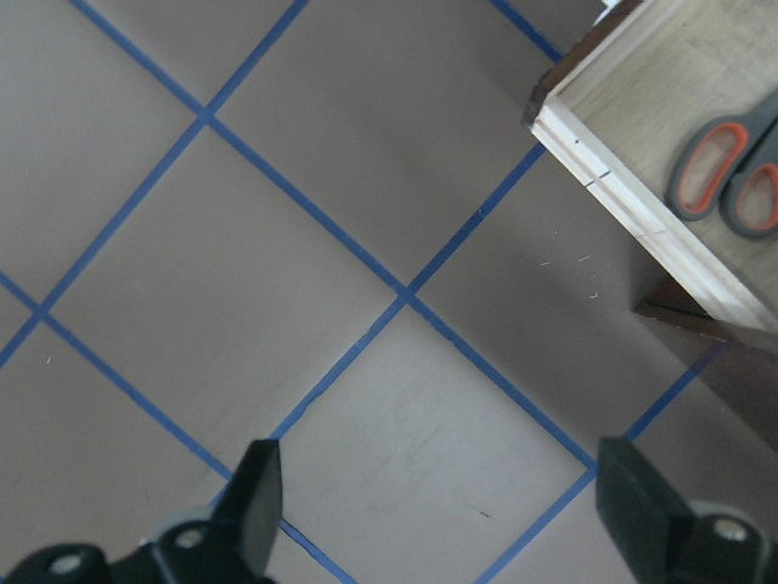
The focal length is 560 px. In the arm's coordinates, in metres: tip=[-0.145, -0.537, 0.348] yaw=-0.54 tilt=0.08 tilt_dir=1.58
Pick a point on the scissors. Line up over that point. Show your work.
Scissors: pixel (727, 164)
Going straight down, the gripper lands at: (422, 342)
Gap right in the picture: about 0.199 m
Gap up in the picture: about 0.131 m
Picture right, in the arm's axes = (cos(yaw), sin(yaw)) = (cos(-0.54), sin(-0.54)) = (0.858, -0.514)
Picture up, in the arm's axes = (-sin(yaw), cos(yaw)) = (0.514, 0.858)
Move = gap right * picture right + gap up * picture up = 0.199 * (0.858, -0.514) + 0.131 * (0.514, 0.858) = (0.238, 0.010) m
New position = tip + move = (-0.145, -0.537) + (0.238, 0.010) = (0.093, -0.527) m
Distance to move = sqrt(0.238^2 + 0.010^2) = 0.238 m
Already lined up (within 0.02 m)? 0.238 >= 0.02, so no
